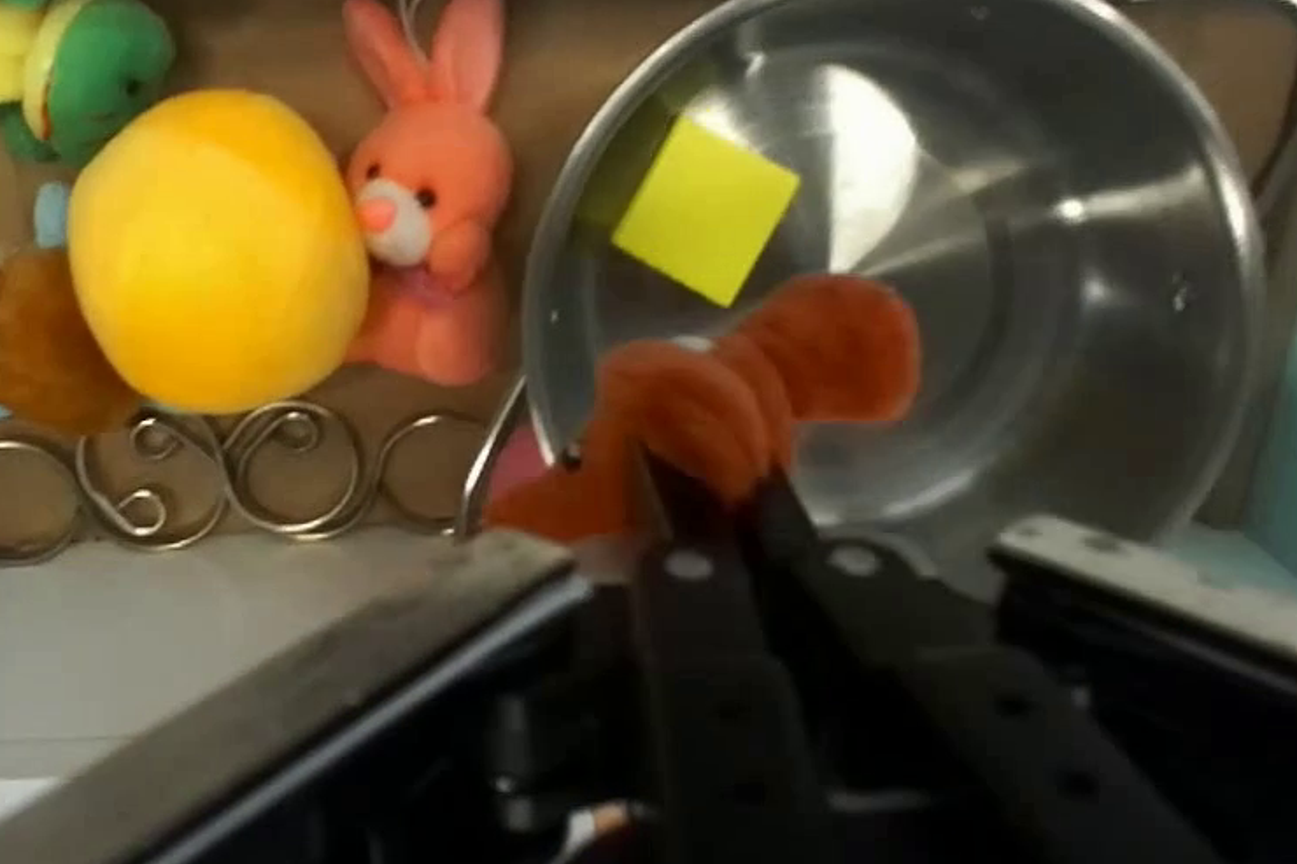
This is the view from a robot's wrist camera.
If the image is revealed gradually from the bottom up, which of the yellow block @ (705, 207) or the brown doll appears first?
the brown doll
If we cropped this photo down to only its right half, would the pink bunny still be in it?
no
Is a small leftward camera yaw a good way to centre the pink bunny?
yes
A curtain is lowered over the photo from its top edge. Which of the yellow block @ (705, 207) or the brown doll gets covered first?
the yellow block
Which side of the photo is the metal scroll rack @ (158, 482) on, left or right?
left
If you stood in front of the camera, facing it, which way, right or left, would you turn your head to look straight at the yellow-orange ball?
right
